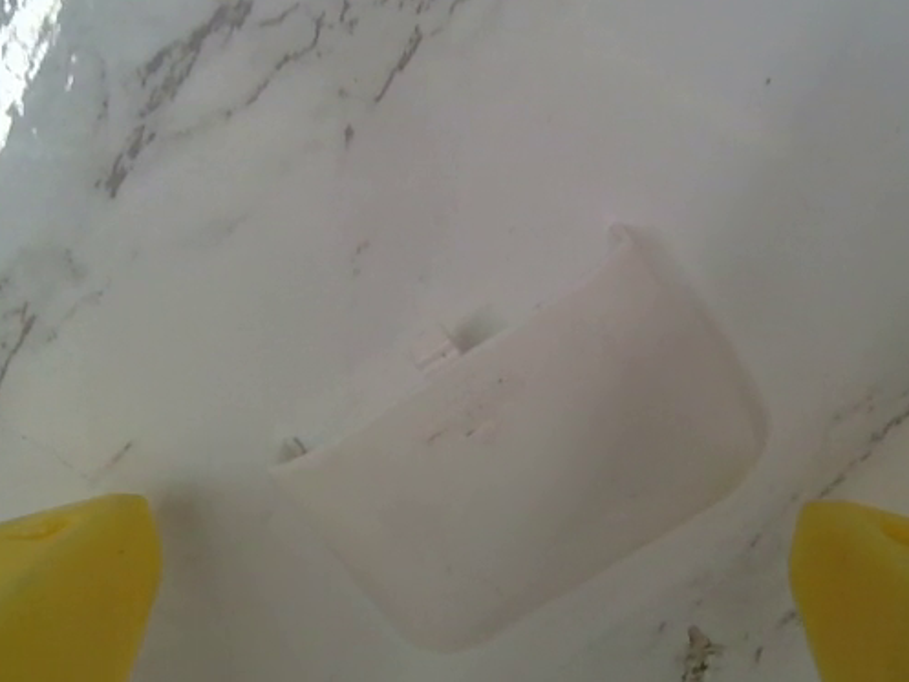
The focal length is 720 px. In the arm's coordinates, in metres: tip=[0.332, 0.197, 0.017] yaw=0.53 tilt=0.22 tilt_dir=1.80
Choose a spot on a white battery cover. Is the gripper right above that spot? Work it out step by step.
White battery cover: at (525, 461)
Going straight down, the gripper lands at: (471, 506)
Error right in the image ≈ 0.007 m
Error up in the image ≈ 0.006 m
Image right, in the arm's axes = (cos(yaw), sin(yaw)) = (cos(0.53), sin(0.53)) = (0.863, 0.506)
Image up, in the arm's axes = (-sin(yaw), cos(yaw)) = (-0.506, 0.863)
Move = error right * image right + error up * image up = 0.007 * (0.863, 0.506) + 0.006 * (-0.506, 0.863) = (0.003, 0.009) m
Goal = tip + move = (0.332, 0.197) + (0.003, 0.009) = (0.335, 0.206) m
Length of the move = sqrt(0.003^2 + 0.009^2) = 0.009 m
Lined up (within 0.02 m)? 0.009 < 0.02, so yes
